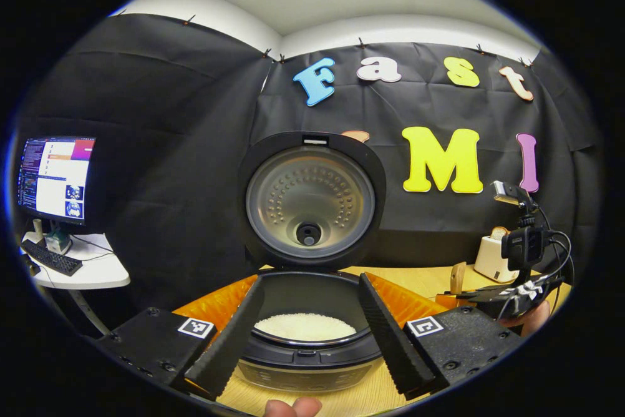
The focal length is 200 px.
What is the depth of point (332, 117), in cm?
87.7
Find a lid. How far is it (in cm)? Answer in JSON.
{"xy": [311, 174], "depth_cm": 28.2}
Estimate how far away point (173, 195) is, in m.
0.681
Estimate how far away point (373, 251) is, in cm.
72.7
